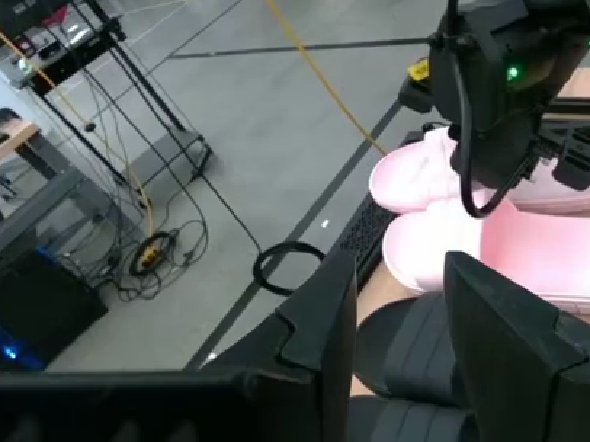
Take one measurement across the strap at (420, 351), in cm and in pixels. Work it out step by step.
Physical size ≈ 7.6 cm
Endpoints: (420, 297), (420, 400)
Size in pixels = 400 - 297 = 103 px
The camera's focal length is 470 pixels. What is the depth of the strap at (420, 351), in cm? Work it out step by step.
Distance = focal length · physical size / size in pixels = 470 · 7.6 / 103 = 34.7 cm
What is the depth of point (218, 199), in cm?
260.7
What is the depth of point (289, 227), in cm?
219.0
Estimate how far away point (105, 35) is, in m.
2.48
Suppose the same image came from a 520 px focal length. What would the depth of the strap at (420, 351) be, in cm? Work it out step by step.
Distance = focal length · physical size / size in pixels = 520 · 7.6 / 103 = 38.4 cm
